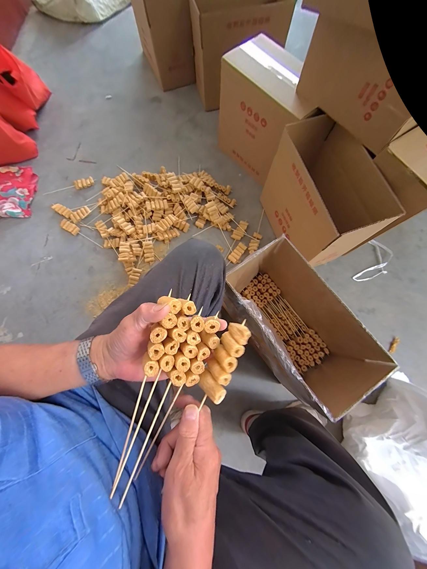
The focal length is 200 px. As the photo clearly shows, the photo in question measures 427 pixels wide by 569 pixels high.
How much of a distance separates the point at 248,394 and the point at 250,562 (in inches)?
18.99

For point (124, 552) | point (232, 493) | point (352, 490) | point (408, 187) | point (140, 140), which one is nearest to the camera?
point (124, 552)

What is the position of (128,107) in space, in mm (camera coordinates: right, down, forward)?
(-442, -922, 1058)

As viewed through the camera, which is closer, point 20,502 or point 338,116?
point 20,502

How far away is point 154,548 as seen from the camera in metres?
0.245

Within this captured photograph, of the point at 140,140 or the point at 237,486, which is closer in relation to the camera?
the point at 237,486

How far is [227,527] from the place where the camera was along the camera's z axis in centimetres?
27.8

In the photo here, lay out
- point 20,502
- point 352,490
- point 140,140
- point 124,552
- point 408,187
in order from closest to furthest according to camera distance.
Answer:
point 20,502
point 124,552
point 352,490
point 408,187
point 140,140

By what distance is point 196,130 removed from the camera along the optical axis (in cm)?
101.3

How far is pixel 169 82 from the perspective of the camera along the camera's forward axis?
3.833 feet

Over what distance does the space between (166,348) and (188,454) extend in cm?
11.5

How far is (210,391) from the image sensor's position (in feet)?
0.797

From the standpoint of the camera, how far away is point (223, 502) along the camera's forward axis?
0.992ft

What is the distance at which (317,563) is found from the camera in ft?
0.753

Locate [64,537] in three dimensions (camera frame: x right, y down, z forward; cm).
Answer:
(-12.7, 21.5, 17.3)

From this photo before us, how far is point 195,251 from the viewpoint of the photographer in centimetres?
37.0

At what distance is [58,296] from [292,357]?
89.9 cm

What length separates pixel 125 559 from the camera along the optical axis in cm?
19.8

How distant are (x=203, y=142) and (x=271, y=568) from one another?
1.284 meters

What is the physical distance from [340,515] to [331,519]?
0.013 meters

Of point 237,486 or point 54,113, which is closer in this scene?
point 237,486

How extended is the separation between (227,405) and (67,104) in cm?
164.4

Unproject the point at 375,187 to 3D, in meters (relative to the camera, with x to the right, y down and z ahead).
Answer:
(0.470, -0.281, 0.590)
